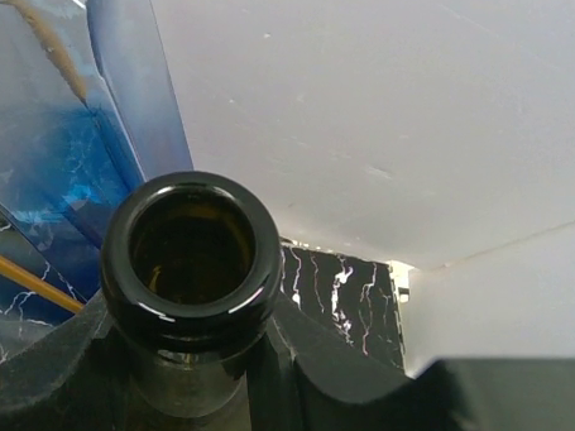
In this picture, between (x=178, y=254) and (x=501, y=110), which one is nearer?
(x=178, y=254)

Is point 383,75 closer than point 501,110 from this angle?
Yes

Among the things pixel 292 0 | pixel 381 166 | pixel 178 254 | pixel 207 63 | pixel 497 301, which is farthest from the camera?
pixel 497 301

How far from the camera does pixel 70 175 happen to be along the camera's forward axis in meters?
0.161

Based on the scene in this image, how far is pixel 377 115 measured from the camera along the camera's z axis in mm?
326

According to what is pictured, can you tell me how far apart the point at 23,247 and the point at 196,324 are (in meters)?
0.282

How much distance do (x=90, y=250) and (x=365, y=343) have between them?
31.5 centimetres

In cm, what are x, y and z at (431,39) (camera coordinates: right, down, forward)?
(6.6, -8.3, 27.0)

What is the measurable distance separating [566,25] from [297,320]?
22.7 cm

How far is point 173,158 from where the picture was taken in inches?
8.32

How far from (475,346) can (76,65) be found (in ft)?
1.472

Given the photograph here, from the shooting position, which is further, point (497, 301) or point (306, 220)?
point (497, 301)

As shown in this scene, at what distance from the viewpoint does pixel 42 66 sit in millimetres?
123

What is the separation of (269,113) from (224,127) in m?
0.028

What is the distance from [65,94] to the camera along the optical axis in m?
0.130

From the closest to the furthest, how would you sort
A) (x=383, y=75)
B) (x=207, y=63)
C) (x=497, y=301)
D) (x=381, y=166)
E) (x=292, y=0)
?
1. (x=292, y=0)
2. (x=207, y=63)
3. (x=383, y=75)
4. (x=381, y=166)
5. (x=497, y=301)

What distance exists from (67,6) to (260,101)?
194mm

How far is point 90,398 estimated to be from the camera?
8.9 cm

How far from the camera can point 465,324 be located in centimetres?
50.7

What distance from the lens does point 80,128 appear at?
0.463 ft

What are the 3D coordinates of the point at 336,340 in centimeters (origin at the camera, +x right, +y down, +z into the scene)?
(0.8, 2.1, 9.7)

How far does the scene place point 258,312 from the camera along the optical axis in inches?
3.79

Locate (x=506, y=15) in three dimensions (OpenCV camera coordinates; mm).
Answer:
(95, -88, 259)
